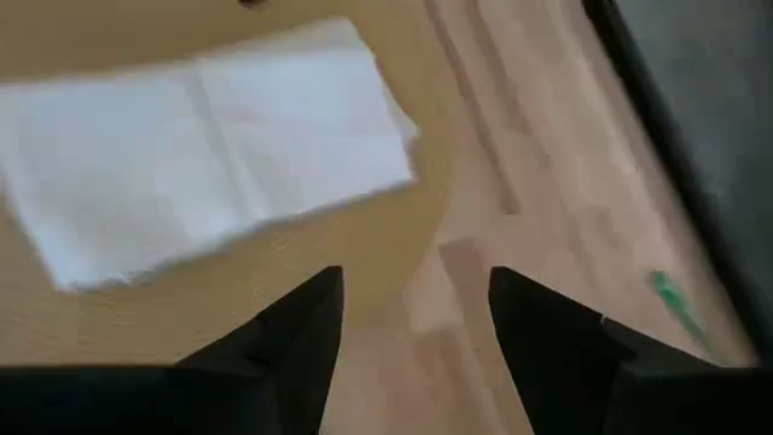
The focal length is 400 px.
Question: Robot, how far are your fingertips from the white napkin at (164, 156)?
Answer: ~21 cm.

